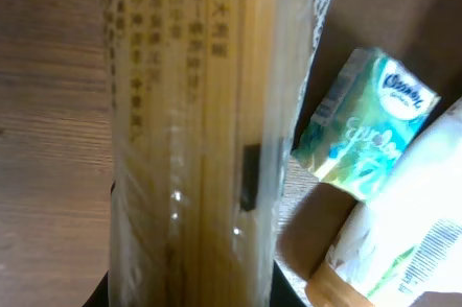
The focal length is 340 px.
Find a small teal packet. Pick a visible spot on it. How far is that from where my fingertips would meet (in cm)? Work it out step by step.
Where the fingertips would meet: pixel (193, 251), depth ≈ 9.5 cm
Small teal packet: pixel (375, 108), depth ≈ 18.2 cm
Forward = object depth - fingertip depth = 18.2 - 9.5 = 8.7 cm
Right of the fingertips ≈ 9.8 cm
Down from the fingertips ≈ -4.6 cm
Straight-line distance = √(forward² + right² + down²) = √(8.7² + 9.8² + (-4.6)²) = 13.9 cm
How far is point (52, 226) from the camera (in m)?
0.19
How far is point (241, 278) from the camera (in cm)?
7.0
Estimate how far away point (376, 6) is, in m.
0.20
